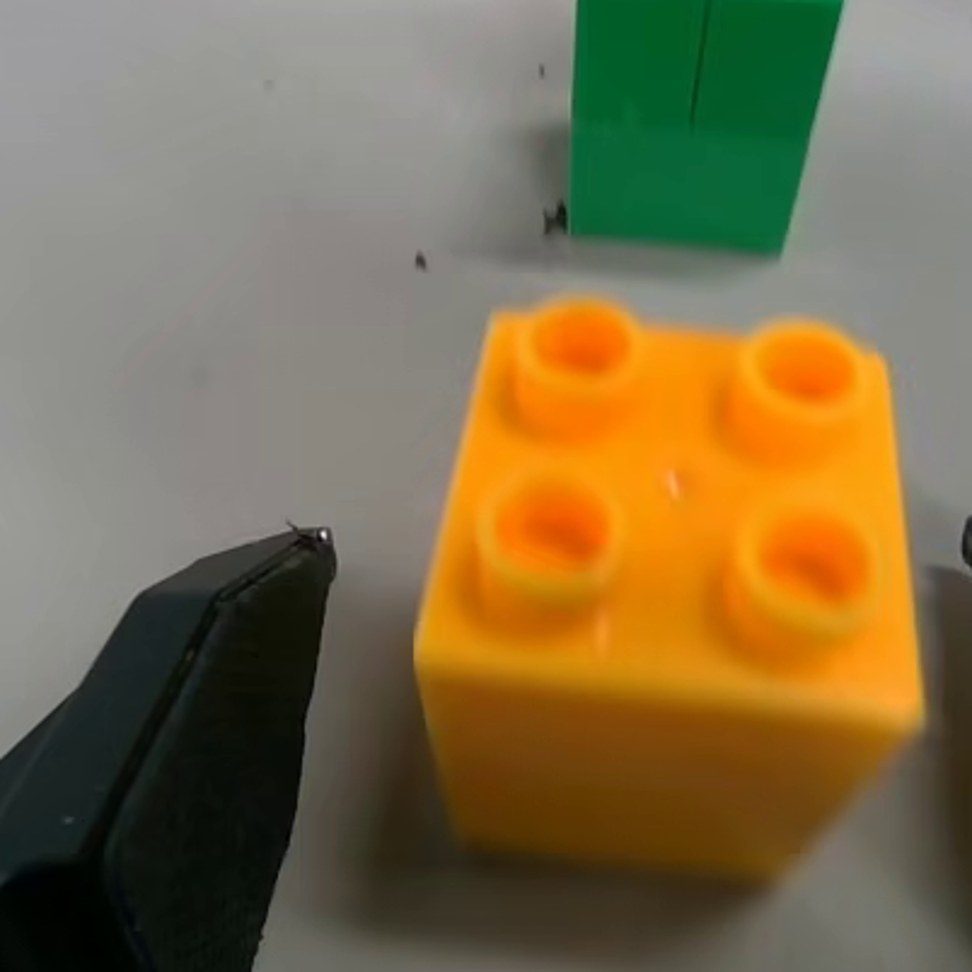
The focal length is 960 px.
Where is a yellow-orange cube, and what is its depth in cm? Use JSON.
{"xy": [668, 639], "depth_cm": 6.4}
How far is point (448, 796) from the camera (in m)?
0.078
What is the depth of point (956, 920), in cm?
8.8
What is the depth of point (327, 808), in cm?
9.1
